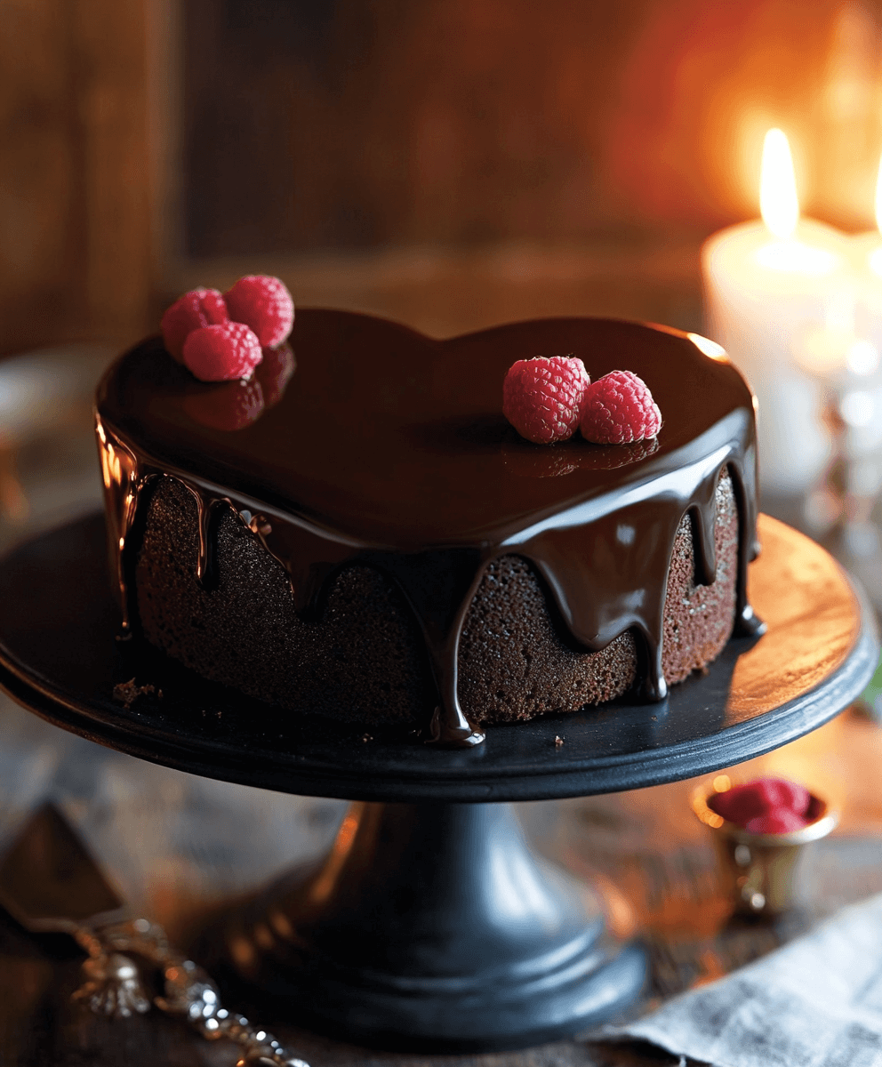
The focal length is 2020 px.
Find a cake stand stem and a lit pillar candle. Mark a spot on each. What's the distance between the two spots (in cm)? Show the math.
Cake stand stem: at (432, 934), depth: about 58.3 cm
Lit pillar candle: at (779, 313), depth: about 74.1 cm
Difference across the image: about 23.4 cm
Depth difference = 74.1 - 58.3 = 15.8 cm
Total distance = sqrt(difference across the image^2 + depth difference^2) = sqrt(23.4^2 + 15.8^2) = 28.2 cm
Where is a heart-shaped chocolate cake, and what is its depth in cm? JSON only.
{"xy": [428, 523], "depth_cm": 48.5}
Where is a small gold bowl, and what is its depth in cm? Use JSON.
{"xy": [760, 854], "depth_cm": 60.4}
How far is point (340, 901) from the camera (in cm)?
59.6
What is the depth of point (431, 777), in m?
0.484
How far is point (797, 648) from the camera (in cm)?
54.0
